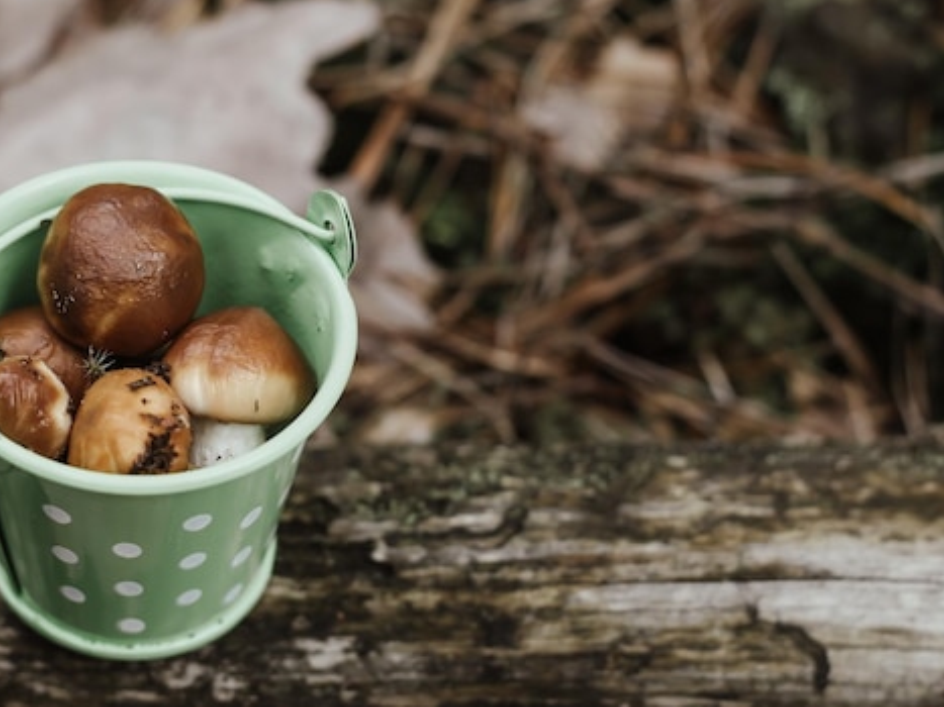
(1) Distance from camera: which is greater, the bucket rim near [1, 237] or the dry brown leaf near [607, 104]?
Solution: The dry brown leaf.
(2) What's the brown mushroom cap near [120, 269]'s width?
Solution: 2.6 cm.
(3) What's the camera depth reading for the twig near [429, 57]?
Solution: 51.4 cm.
